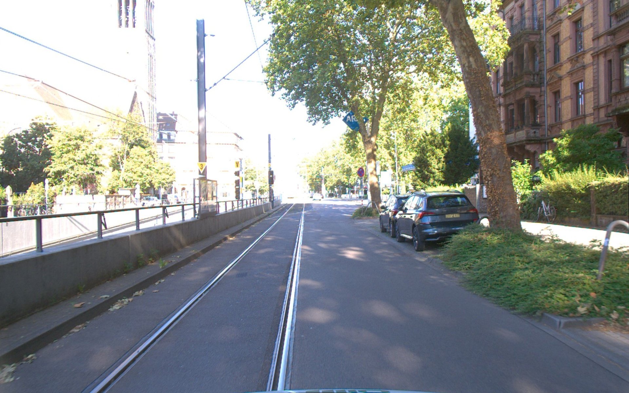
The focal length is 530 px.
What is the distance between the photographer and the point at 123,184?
7293cm

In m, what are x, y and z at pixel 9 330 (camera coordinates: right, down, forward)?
(-3.20, 1.36, 5.47)

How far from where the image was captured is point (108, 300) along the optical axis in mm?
7147

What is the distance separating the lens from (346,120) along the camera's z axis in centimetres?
4027

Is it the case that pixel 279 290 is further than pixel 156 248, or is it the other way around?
pixel 156 248

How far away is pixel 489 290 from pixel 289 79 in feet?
101

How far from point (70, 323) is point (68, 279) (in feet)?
4.53

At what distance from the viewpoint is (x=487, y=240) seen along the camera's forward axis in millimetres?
10634

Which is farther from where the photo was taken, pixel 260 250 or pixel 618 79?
pixel 618 79

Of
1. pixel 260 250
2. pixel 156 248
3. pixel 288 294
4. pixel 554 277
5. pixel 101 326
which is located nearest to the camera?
pixel 101 326

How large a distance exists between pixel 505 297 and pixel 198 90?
515 inches

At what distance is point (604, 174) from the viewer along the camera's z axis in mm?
18160

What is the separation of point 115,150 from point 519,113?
55.8 m

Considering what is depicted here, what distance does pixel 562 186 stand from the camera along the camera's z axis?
68.8ft

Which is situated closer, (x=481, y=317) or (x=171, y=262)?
(x=481, y=317)

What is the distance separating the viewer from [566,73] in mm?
32675

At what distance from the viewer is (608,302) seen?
6.17 meters

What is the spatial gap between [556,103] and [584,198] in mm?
17728

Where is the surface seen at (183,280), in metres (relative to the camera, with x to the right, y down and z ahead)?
(-2.43, 1.48, 9.42)

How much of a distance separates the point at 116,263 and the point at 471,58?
829cm

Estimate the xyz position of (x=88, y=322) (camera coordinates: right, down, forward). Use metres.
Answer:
(-2.76, 1.47, 6.31)

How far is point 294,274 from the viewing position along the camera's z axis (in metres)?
10.0

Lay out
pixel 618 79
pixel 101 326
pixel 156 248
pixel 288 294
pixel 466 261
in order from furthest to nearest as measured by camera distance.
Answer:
1. pixel 618 79
2. pixel 156 248
3. pixel 466 261
4. pixel 288 294
5. pixel 101 326
